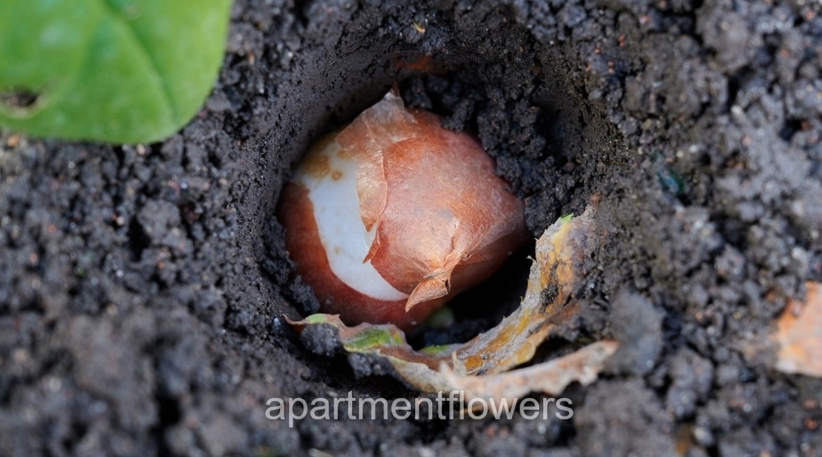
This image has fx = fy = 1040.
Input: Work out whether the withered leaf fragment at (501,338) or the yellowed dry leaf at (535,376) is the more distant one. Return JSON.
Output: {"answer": "withered leaf fragment"}
